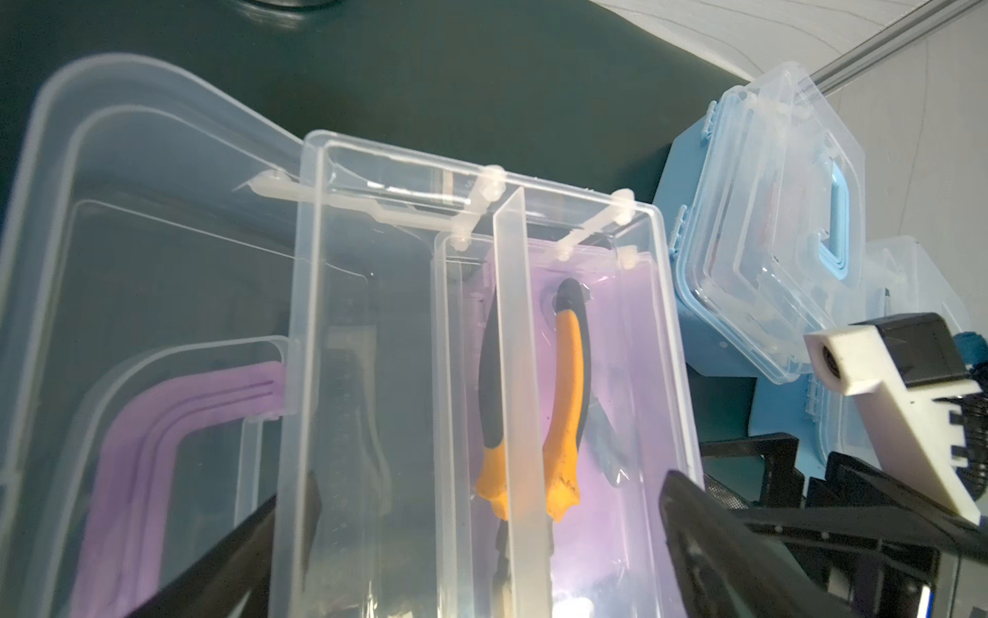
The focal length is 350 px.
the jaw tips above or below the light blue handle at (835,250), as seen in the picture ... below
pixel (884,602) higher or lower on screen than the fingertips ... lower
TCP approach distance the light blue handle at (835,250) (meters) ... 0.207
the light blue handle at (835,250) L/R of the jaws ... right
